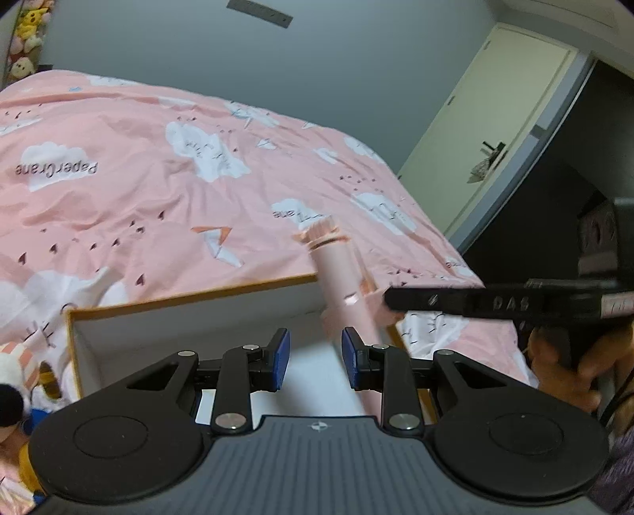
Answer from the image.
From the lens, the spot at [388, 50] is about 5.7 ft away.
The distance from the spot at [388, 304] to the spot at [388, 50] is 7.5 ft.
The distance from the camera to the spot at [388, 304] is 0.7 ft.
